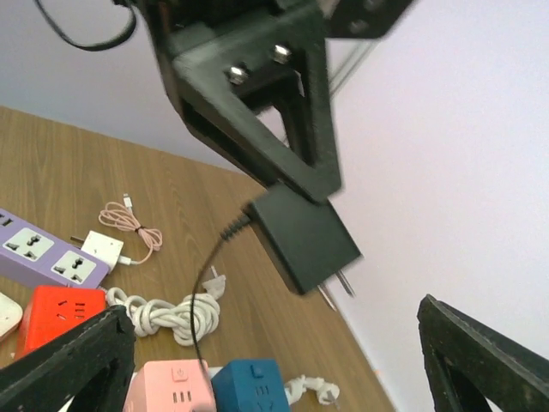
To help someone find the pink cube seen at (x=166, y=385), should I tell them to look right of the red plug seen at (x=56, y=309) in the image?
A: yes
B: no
A: yes
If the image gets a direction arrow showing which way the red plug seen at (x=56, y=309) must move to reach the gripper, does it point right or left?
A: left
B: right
B: right
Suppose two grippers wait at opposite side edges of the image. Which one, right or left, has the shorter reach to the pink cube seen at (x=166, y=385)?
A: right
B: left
B: left
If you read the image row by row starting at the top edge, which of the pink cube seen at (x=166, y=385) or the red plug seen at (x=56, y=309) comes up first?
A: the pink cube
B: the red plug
B: the red plug
